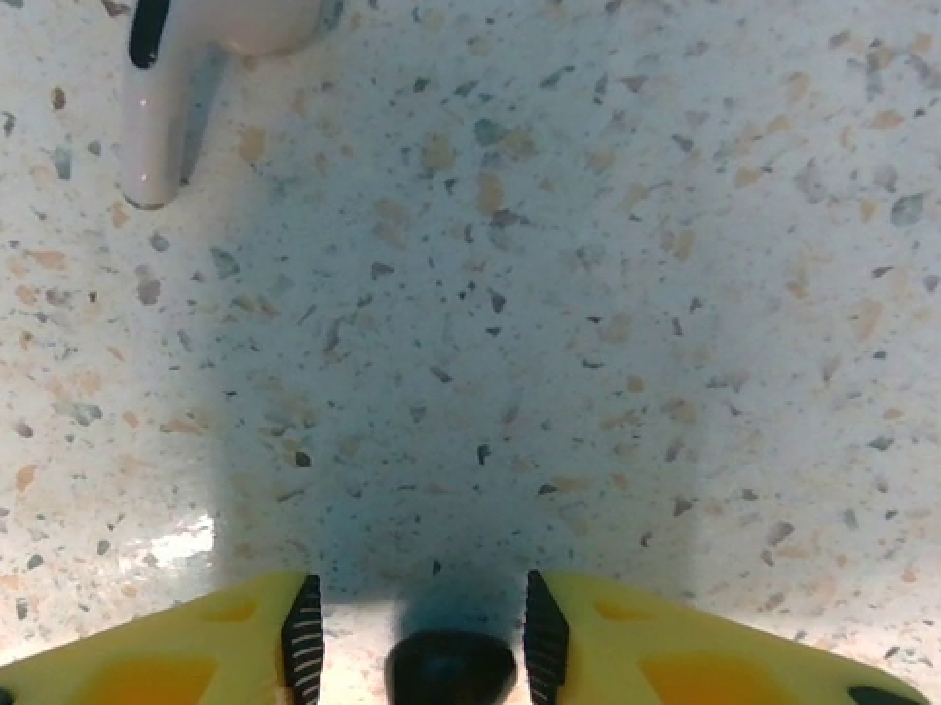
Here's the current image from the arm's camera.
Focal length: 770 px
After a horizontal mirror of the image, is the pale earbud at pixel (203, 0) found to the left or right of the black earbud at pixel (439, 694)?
right
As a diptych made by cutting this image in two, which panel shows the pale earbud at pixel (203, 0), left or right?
left
